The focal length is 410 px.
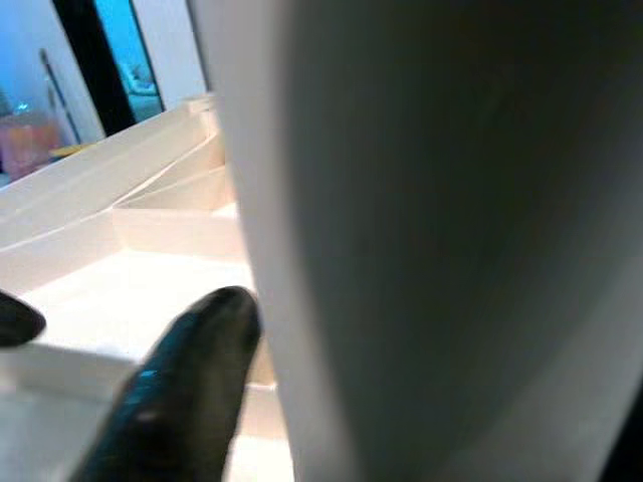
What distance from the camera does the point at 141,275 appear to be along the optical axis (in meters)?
0.258

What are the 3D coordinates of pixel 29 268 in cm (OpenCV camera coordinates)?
(-18.0, 2.0, 25.0)

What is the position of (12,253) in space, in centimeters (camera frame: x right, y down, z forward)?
(-18.9, 1.1, 24.8)

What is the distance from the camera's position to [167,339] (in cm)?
7.7

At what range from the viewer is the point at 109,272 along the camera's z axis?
0.861 feet

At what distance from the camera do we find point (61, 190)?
0.320m

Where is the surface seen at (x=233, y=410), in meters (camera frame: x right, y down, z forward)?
(-0.016, 0.032, 0.074)

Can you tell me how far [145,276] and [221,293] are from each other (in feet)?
0.618

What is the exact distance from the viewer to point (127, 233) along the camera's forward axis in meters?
0.278

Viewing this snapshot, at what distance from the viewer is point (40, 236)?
25.5 cm

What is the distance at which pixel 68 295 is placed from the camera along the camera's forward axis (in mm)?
243

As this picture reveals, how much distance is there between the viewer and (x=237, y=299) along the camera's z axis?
89 mm

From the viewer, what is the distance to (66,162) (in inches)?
14.22

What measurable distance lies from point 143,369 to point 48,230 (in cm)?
27.2
